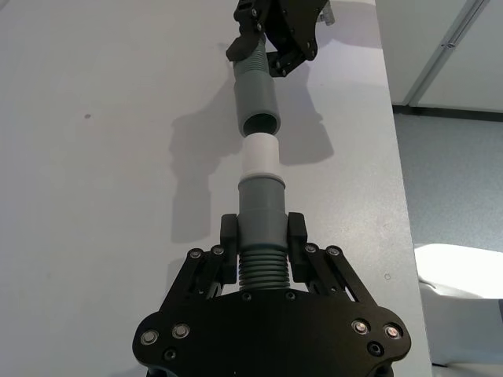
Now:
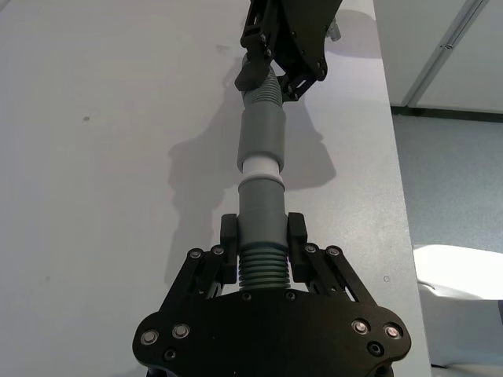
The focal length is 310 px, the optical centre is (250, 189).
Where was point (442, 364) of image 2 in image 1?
[443, 363]
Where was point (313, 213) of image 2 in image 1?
[314, 211]
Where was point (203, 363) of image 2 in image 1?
on the gripper
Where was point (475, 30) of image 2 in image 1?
[476, 28]
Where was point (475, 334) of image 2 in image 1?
[476, 333]
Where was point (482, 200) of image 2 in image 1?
[483, 199]
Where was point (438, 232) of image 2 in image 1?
[439, 232]
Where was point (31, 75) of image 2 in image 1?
[31, 73]
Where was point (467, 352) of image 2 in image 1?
[467, 351]
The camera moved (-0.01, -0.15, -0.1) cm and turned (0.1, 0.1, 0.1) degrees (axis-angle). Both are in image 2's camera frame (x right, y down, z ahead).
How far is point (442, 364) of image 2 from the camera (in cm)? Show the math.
Same point in image 1: (443, 363)
Lens distortion: small
Without the rotation = (443, 363) rotated by (-0.1, -0.1, -0.1) degrees = (443, 363)
Shift in x = 443 - 442 = 1 px, too small to triangulate
Depth by eye ≈ 69.6 cm
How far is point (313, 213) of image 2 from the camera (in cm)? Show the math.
Same point in image 1: (314, 211)
Lens distortion: small
Without the rotation = (314, 211) rotated by (-0.1, -0.1, -0.1) degrees = (313, 211)
Shift in y = 211 - 213 = -2 px, too small to triangulate
Depth by eye ≈ 27.5 cm
